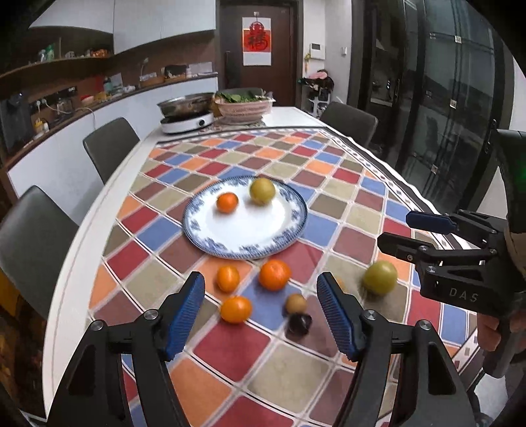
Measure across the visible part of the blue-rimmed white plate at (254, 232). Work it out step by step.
Actual span ~ 21.1 cm
Opposite edges: (183, 217), (306, 217)
Span in the image = 306 - 183 = 123 px
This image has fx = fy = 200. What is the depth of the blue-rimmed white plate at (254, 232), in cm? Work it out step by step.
Distance = focal length * actual span / span in the image = 200 * 21.1 / 123 = 34.3 cm
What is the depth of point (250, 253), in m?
0.28
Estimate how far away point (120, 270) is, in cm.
26.4
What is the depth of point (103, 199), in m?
0.41
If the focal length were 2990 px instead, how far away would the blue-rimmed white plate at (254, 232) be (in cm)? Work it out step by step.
Distance = focal length * actual span / span in the image = 2990 * 21.1 / 123 = 512.9 cm
